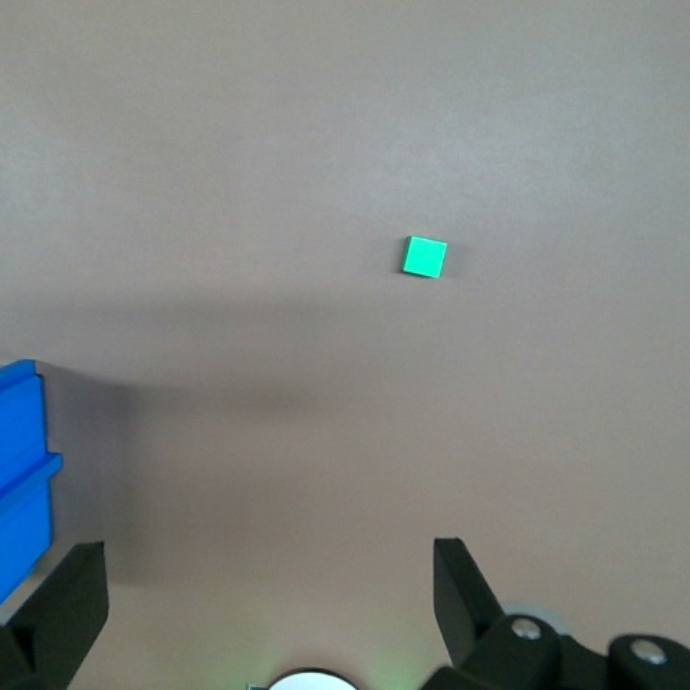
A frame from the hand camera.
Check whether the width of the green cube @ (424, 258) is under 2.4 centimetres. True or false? false
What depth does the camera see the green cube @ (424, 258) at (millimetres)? 552
